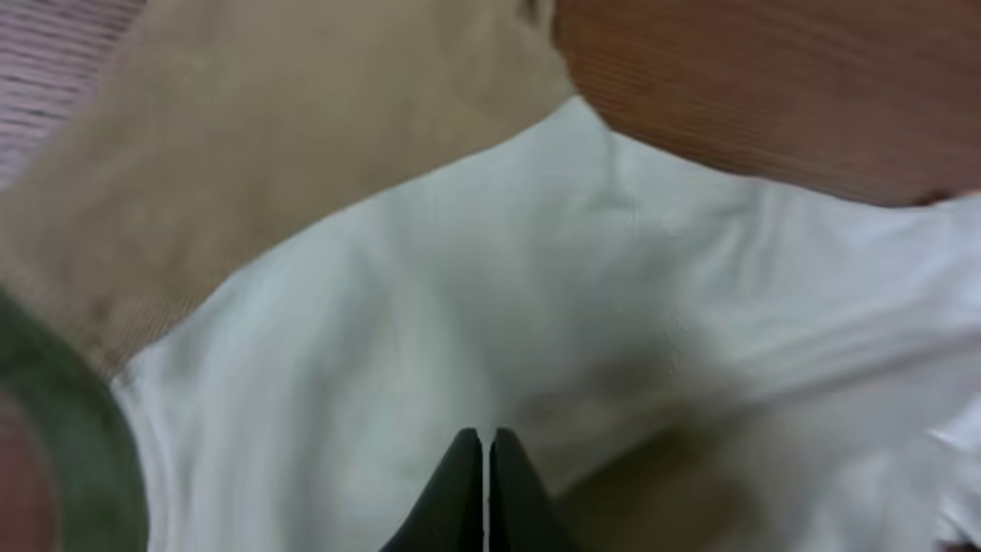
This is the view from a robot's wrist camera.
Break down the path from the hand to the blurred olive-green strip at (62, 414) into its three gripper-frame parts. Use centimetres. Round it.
left 9, up 0, forward 1
